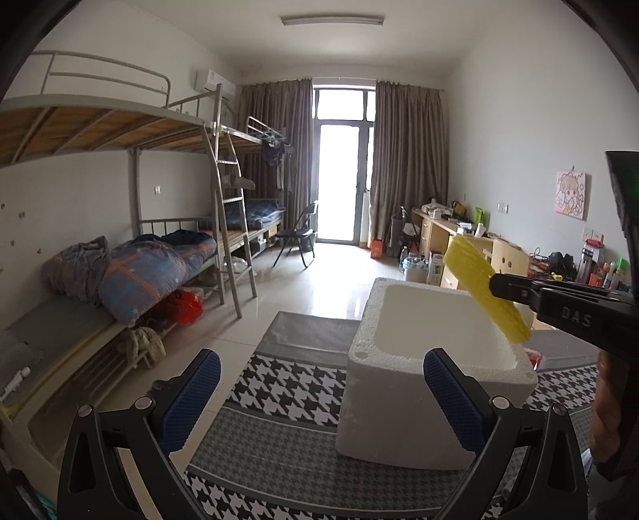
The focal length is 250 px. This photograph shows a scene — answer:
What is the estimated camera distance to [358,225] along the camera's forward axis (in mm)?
3865

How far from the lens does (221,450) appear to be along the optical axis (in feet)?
0.745

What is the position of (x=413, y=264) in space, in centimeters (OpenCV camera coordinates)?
(98.2, -15.4, 251.1)

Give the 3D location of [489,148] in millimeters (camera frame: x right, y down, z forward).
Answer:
(1798, -1394, 1902)

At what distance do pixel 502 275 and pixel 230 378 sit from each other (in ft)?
4.619

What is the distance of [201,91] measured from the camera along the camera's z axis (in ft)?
7.329

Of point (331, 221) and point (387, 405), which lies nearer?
point (387, 405)

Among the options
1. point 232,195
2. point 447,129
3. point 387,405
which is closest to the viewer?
point 387,405

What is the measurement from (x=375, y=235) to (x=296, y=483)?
145.18 inches

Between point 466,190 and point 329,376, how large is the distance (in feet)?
10.448

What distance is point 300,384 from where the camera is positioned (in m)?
0.353

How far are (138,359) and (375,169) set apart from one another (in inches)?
143.10

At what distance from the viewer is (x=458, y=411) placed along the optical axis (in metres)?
0.071

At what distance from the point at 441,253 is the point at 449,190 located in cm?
141.1

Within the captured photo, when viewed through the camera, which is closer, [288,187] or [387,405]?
[387,405]

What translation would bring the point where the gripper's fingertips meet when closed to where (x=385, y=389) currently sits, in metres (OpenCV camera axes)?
(0.051, 0.053, 0.046)

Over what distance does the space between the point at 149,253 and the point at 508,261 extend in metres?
1.858

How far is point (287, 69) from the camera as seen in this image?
2.896 meters

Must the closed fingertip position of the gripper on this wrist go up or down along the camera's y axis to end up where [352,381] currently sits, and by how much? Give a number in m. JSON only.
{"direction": "down", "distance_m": 0.048}

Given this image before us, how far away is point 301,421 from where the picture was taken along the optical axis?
0.287 m

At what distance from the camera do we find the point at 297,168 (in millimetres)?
3458

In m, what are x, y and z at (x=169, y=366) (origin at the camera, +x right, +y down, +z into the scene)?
(-0.944, 0.544, 1.244)

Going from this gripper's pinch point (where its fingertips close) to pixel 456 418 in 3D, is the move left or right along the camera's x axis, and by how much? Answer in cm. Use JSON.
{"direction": "right", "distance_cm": 5.1}

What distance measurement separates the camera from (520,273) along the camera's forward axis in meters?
0.897

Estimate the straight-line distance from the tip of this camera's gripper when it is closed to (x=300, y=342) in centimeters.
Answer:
33.4

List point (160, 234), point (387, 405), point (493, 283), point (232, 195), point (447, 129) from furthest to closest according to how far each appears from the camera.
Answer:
point (447, 129) → point (232, 195) → point (160, 234) → point (387, 405) → point (493, 283)
